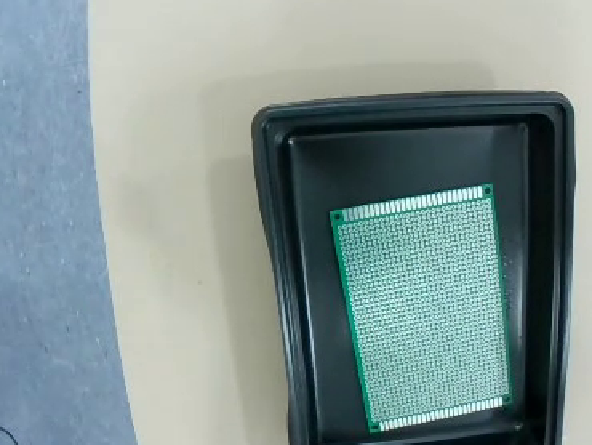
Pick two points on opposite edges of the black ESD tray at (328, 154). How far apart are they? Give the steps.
Physical size ≈ 13.3 cm
Opposite edges: (278, 303), (570, 280)
Size in pixels = √((570 - 278)² + (303 - 280)²) = 293 px
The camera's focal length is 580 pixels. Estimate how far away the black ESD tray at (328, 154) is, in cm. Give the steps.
Distance = focal length × physical size / size in pixels = 580 × 13.3 / 293 = 26.3 cm
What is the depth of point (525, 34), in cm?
24.7
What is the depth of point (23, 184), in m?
1.090
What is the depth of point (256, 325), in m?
0.285
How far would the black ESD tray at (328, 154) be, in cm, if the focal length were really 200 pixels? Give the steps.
Distance = focal length × physical size / size in pixels = 200 × 13.3 / 293 = 9.1 cm
